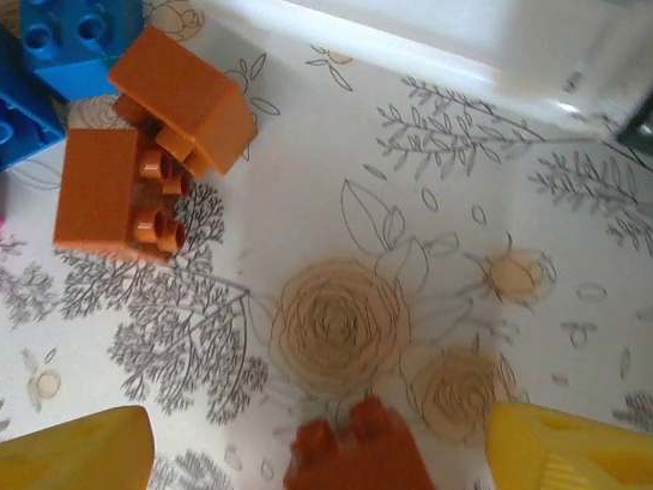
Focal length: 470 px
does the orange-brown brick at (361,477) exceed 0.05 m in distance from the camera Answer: yep
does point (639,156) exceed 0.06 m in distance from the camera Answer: yep
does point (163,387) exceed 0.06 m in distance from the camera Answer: yep
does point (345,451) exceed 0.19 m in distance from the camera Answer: nope
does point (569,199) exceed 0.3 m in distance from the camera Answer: nope
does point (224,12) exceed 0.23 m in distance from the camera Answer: nope
